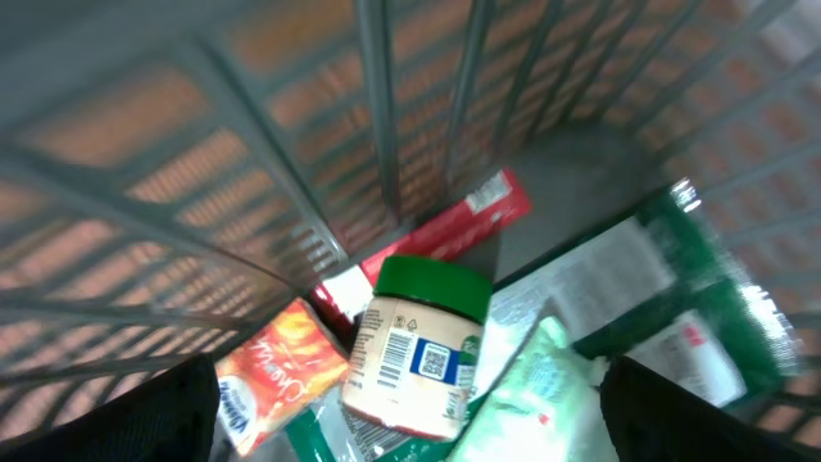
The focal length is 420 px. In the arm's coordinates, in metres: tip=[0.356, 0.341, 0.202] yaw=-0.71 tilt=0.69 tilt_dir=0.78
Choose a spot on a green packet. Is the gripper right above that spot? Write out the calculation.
Green packet: at (540, 419)
Spot straight below the gripper: (394, 353)
Gap right in the picture ≈ 0.085 m
Gap up in the picture ≈ -0.038 m
Picture right, in the arm's axes = (cos(yaw), sin(yaw)) = (cos(-0.71), sin(-0.71)) = (0.758, -0.652)
Picture up, in the arm's axes = (-sin(yaw), cos(yaw)) = (0.652, 0.758)
Move = gap right × picture right + gap up × picture up = 0.085 × (0.758, -0.652) + (-0.038) × (0.652, 0.758) = (0.040, -0.084) m
New position = tip + move = (0.356, 0.341) + (0.040, -0.084) = (0.396, 0.257) m
Distance to move = √(0.040² + (-0.084)²) = 0.093 m
Lined up (within 0.02 m)? 0.093 ≥ 0.02, so no
